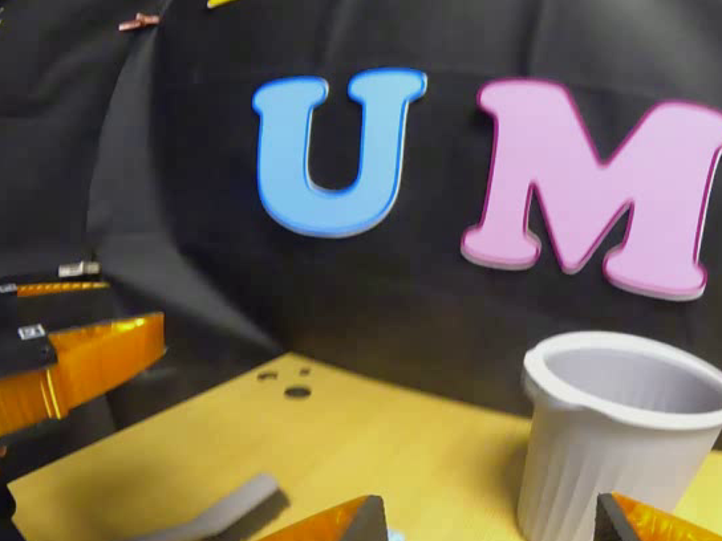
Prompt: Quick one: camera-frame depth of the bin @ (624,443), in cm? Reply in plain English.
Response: The picture puts the bin @ (624,443) at a depth of 26.6 cm.

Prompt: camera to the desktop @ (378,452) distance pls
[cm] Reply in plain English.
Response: Looking through the camera, the desktop @ (378,452) is about 60.1 cm away.

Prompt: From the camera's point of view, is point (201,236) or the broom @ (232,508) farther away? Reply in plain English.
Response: Of the broom @ (232,508) and point (201,236), the one farther from the camera is point (201,236).

